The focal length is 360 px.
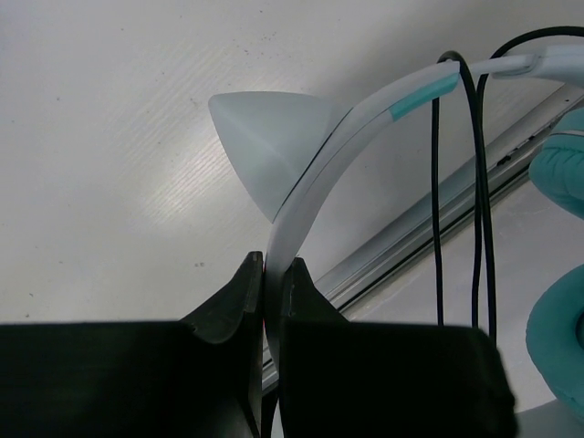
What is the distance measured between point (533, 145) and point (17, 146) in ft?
1.41

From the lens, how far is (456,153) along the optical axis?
289 millimetres

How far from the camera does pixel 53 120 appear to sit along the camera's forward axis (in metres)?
0.29

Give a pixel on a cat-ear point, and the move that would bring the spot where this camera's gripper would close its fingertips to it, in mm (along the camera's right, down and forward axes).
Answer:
(265,138), offset (-3, -44, -32)

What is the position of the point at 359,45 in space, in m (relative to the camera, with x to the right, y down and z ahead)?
(0.050, -0.133, 0.267)

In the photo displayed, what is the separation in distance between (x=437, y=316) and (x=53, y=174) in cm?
36.5

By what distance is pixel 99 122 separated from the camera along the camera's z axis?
0.29m

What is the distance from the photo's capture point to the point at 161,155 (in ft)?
0.98

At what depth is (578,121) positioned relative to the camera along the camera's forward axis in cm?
12.6

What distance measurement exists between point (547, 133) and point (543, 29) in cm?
7.6

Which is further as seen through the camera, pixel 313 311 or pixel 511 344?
pixel 511 344

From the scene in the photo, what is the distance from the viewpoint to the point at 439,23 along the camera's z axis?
260 millimetres

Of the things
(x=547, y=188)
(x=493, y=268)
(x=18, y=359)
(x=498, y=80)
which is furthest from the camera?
(x=493, y=268)

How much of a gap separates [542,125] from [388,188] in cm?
12.9

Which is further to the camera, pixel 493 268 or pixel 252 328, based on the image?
pixel 493 268

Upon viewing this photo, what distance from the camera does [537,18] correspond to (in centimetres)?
25.7

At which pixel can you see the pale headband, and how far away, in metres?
[315, 187], 0.113 metres

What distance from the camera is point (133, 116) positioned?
290 millimetres

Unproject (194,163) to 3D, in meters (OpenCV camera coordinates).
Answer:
(-0.082, -0.049, 0.300)
